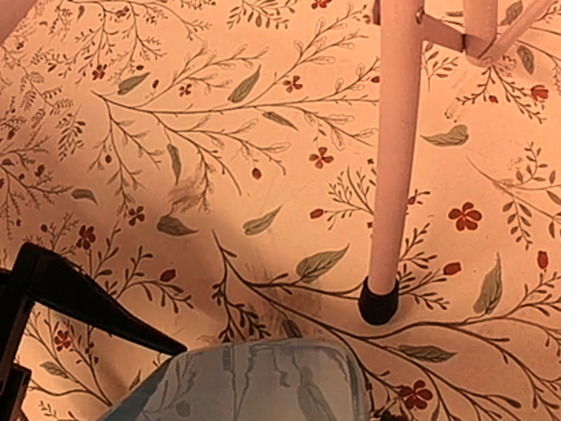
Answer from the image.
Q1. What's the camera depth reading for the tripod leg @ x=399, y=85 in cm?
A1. 13.7 centimeters

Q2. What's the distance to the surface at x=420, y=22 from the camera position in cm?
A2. 12.1 centimeters

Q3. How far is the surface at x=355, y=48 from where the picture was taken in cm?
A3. 30.5 centimeters

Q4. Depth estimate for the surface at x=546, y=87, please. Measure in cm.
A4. 24.8 centimeters

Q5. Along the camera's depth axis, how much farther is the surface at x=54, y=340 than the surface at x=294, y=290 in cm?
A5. 4.1 centimeters

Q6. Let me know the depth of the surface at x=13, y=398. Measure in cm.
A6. 20.1 centimeters

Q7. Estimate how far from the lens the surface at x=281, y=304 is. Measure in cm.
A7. 25.6 centimeters

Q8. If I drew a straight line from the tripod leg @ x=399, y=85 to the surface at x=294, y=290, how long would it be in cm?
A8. 14.8 centimeters

